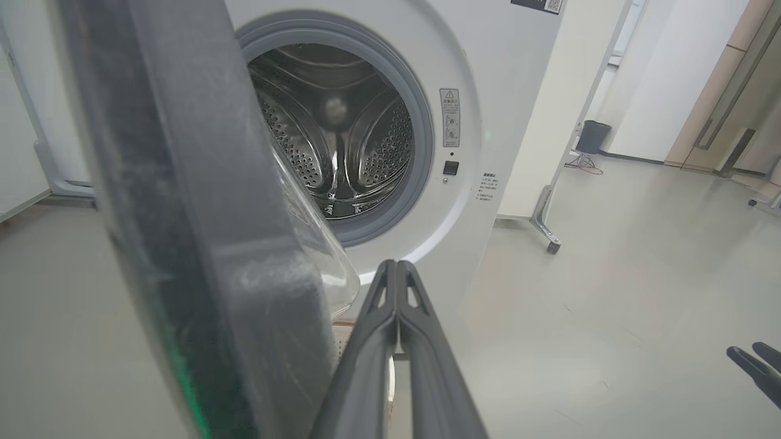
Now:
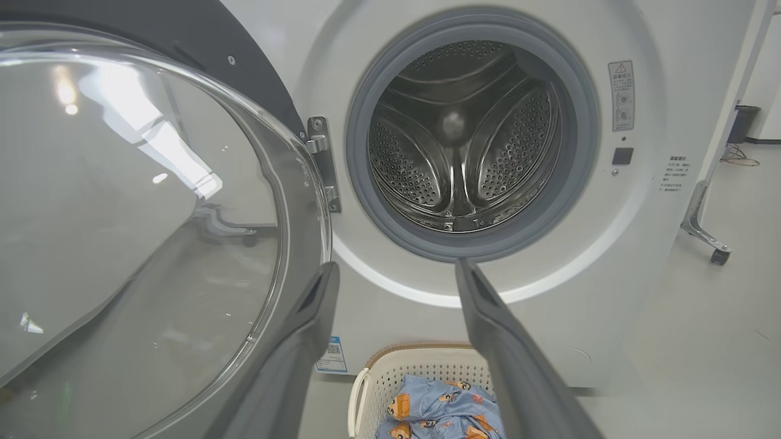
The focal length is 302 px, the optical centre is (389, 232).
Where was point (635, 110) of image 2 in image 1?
[460, 131]
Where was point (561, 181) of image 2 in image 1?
[404, 183]
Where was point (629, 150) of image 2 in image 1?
[456, 163]
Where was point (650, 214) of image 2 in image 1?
[470, 217]
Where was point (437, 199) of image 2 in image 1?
[319, 181]
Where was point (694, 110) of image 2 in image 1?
[503, 138]
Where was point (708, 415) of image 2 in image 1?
[513, 372]
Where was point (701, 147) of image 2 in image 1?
[507, 168]
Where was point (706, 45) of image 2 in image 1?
[514, 87]
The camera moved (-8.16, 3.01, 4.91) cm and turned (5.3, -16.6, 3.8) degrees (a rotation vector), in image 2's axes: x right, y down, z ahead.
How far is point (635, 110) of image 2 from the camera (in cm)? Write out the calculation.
In image 1: (460, 131)
Lens distortion: too large to triangulate
Depth by eye ~ 35.6 cm
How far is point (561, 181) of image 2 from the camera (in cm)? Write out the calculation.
In image 1: (404, 183)
Lens distortion: small
Corrected for the turn = (404, 183) rotated by (-5.3, 16.6, -3.8) degrees = (492, 206)
Parallax in x = 492 - 561 = -69 px
Pixels from centre = 492 - 389 = 103 px
Depth = (focal length * move right - pixels from centre * move ahead) / parallax = (302 * (-8.16) - 103 * 4.91) / (-69) = (-2464.32 - 505.73) / (-69) = -2970.05 / (-69) = 43.0 cm
